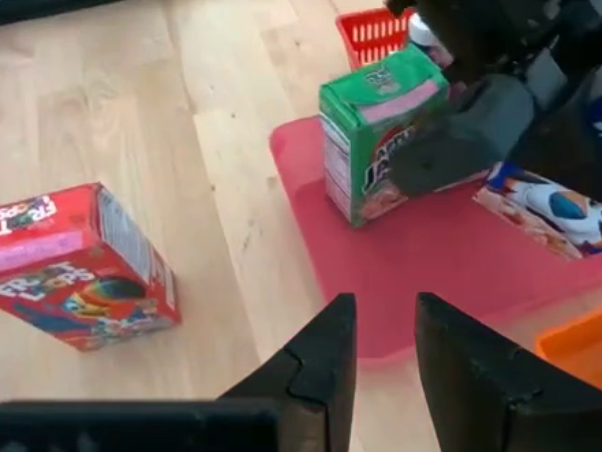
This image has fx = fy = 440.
Operator: Is it the point at (34, 312) or the point at (118, 38) that's closer to the camera? Return JSON.
Robot: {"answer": "point at (34, 312)"}
Operator: What depth does the camera see the point at (445, 424) at? (in inches) No need to be exact. Return JSON.
Robot: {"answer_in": 3}
Operator: Is the point at (270, 27) farther from the camera than the point at (530, 19), or is it the other way around? Return JSON.
Robot: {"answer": "point at (270, 27)"}
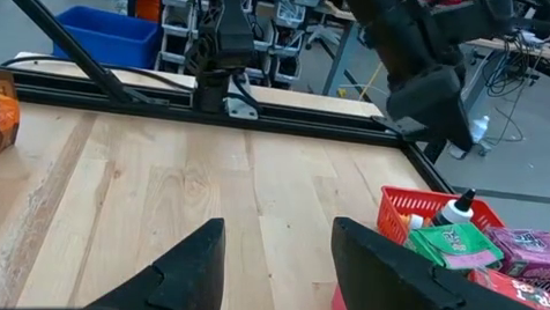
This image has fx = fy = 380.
Operator: Is it the point at (304, 100) or the point at (497, 190) that's closer to the camera? Return JSON.
Robot: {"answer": "point at (304, 100)"}
Operator: What depth does the camera see the point at (276, 76) at? (in inches) No need to be exact. Return JSON.
Robot: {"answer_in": 90}
Operator: Is the point at (47, 72) farther from the camera than the point at (265, 50), or is it the other way around? Return JSON.
Robot: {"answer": "point at (265, 50)"}
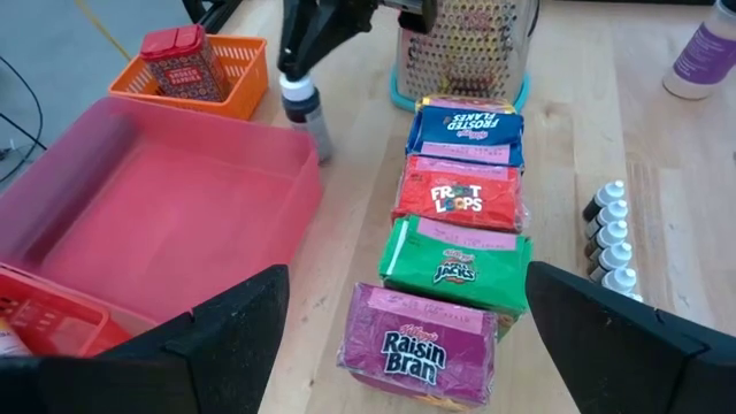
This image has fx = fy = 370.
Operator: Is it the point at (508, 207) or the point at (584, 263) that's closer to the camera? Return JSON.
Robot: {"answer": "point at (508, 207)"}
Operator: What depth does the camera see the point at (497, 154) at? (in inches) No need to be exact. Return JSON.
Robot: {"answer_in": 9}
Operator: Is the point at (596, 225) farther from the camera than the point at (550, 323), or is it the other way around? Return JSON.
Robot: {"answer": "point at (596, 225)"}
